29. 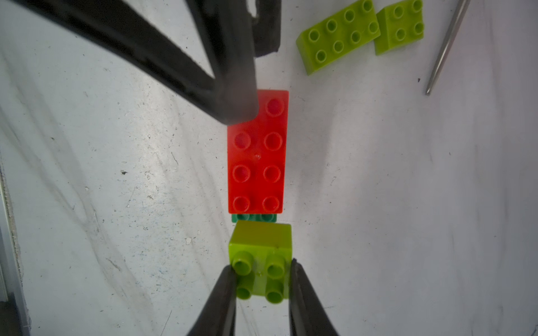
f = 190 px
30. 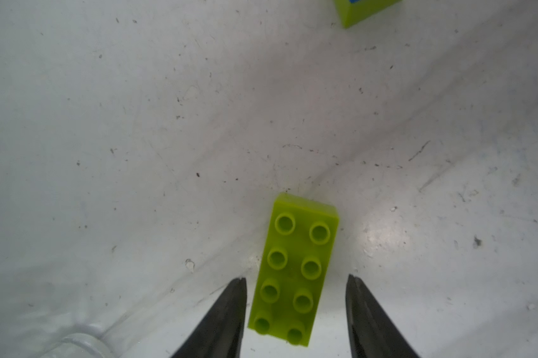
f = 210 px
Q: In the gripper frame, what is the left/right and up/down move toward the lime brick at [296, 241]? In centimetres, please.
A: left 0.1 cm; up 1.7 cm
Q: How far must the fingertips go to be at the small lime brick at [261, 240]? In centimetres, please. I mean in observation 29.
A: about 1.7 cm
